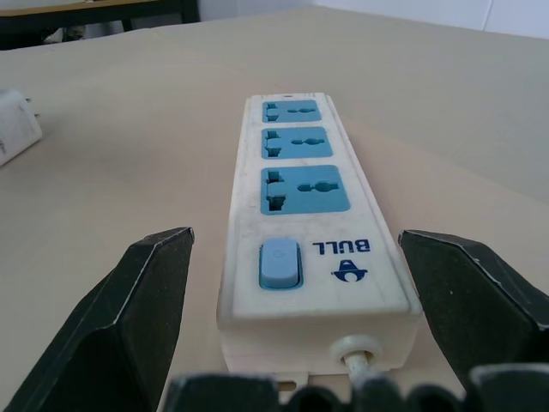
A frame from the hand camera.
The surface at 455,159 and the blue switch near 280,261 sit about 17.8cm from each other.
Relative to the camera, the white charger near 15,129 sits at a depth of 24.5cm.
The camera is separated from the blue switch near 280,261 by 10.1cm.
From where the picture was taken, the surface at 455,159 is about 22.4cm away.
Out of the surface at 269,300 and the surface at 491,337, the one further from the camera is the surface at 269,300.
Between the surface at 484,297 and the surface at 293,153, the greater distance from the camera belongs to the surface at 293,153.
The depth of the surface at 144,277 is 6.7cm.
